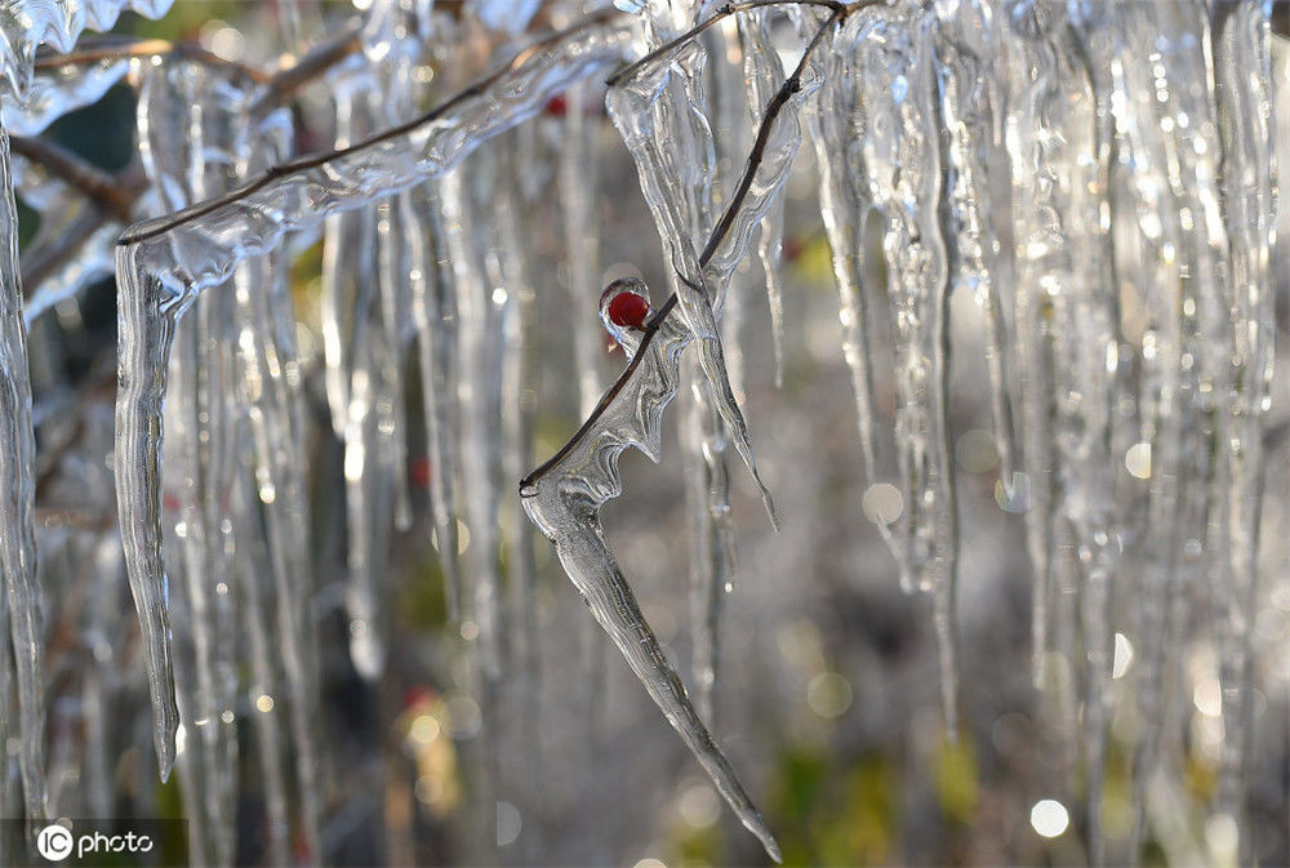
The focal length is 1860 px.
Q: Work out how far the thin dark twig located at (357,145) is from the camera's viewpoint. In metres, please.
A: 0.377 metres.
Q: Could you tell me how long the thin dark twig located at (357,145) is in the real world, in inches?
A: Best guess, 4.2 inches.
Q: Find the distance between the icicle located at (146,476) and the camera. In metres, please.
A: The camera is 0.356 metres from the icicle located at (146,476).
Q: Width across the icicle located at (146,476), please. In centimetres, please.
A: Approximately 0.7 centimetres.
